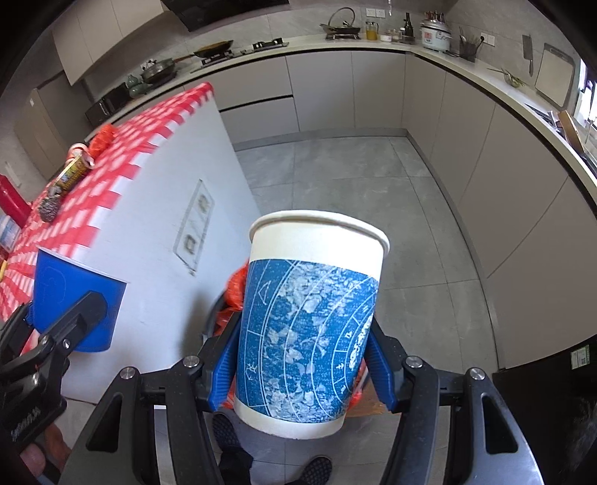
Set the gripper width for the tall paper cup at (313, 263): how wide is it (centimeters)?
5.1 centimeters
